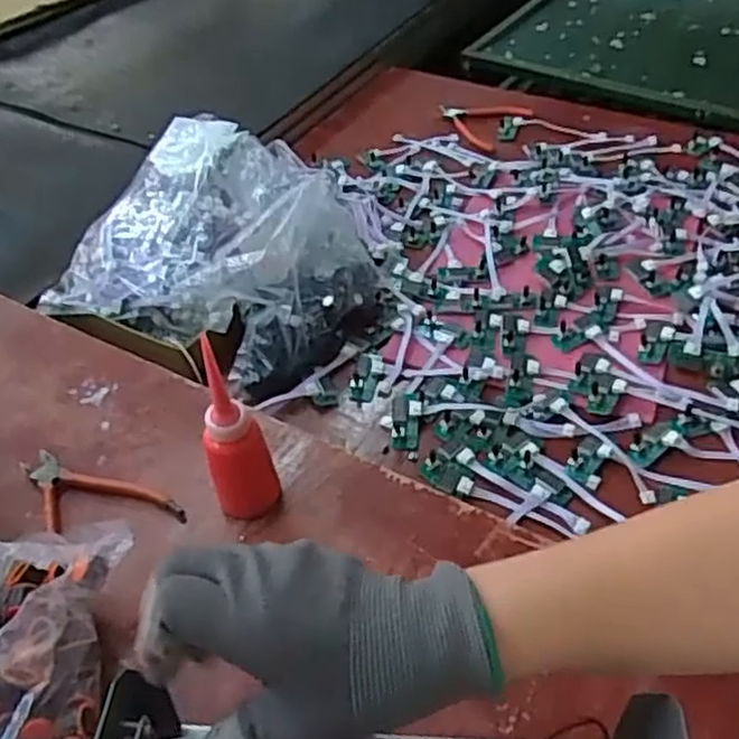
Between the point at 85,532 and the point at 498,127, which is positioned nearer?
the point at 85,532

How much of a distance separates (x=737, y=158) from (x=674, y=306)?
320 mm

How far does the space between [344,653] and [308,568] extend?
0.040 meters

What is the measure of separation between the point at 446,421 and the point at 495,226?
0.304m

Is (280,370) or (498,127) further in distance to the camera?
(498,127)

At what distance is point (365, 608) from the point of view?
1.023 feet

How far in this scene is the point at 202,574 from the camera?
1.048 feet

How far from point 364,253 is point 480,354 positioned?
0.658ft

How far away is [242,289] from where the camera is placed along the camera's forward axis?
0.792 meters

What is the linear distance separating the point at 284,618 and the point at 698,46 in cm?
131.3

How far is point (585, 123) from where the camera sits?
44.17 inches

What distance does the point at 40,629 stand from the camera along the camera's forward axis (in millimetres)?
487

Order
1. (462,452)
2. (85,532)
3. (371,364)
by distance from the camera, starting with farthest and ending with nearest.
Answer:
1. (371,364)
2. (462,452)
3. (85,532)

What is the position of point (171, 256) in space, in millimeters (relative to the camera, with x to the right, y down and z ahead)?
(-208, -118, 831)

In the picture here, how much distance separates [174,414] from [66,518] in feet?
0.399

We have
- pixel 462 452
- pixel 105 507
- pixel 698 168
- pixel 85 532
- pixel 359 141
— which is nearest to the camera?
pixel 85 532

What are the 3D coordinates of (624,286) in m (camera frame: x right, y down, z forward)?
(0.279, -0.091, 0.866)

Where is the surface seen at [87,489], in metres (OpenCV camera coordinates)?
(-0.226, 0.097, 0.634)

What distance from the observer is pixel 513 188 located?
101.8cm

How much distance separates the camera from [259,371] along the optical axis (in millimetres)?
803

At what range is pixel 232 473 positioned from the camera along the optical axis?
22.67 inches

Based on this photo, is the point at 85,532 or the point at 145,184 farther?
the point at 145,184

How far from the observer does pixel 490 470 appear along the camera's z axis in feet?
2.364
